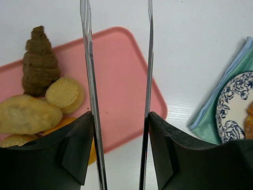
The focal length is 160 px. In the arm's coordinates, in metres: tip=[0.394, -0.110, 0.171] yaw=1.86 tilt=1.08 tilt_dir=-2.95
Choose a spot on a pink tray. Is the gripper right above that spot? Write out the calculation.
Pink tray: at (118, 71)
Where the gripper would land: (111, 120)
Gap right in the picture ≈ 0.013 m
Gap up in the picture ≈ 0.097 m
Picture right, in the arm's axes = (cos(yaw), sin(yaw)) = (cos(1.86), sin(1.86)) = (-0.285, 0.958)
Picture up, in the arm's axes = (-sin(yaw), cos(yaw)) = (-0.958, -0.285)
Move = gap right × picture right + gap up × picture up = 0.013 × (-0.285, 0.958) + 0.097 × (-0.958, -0.285) = (-0.097, -0.015) m
Goal = tip + move = (0.394, -0.110) + (-0.097, -0.015) = (0.297, -0.125) m
Distance to move = √((-0.097)² + (-0.015)²) = 0.098 m
Lined up (within 0.02 m)? 0.098 ≥ 0.02, so no
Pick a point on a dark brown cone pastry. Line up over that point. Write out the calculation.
Dark brown cone pastry: at (40, 59)
Where the gripper would land: (111, 120)
Gap right in the picture ≈ -0.113 m
Gap up in the picture ≈ 0.089 m
Picture right, in the arm's axes = (cos(yaw), sin(yaw)) = (cos(1.86), sin(1.86)) = (-0.285, 0.958)
Picture up, in the arm's axes = (-sin(yaw), cos(yaw)) = (-0.958, -0.285)
Move = gap right × picture right + gap up × picture up = -0.113 × (-0.285, 0.958) + 0.089 × (-0.958, -0.285) = (-0.053, -0.134) m
Goal = tip + move = (0.394, -0.110) + (-0.053, -0.134) = (0.341, -0.244) m
Distance to move = √((-0.053)² + (-0.134)²) = 0.144 m
Already lined up (within 0.02 m)? 0.144 ≥ 0.02, so no
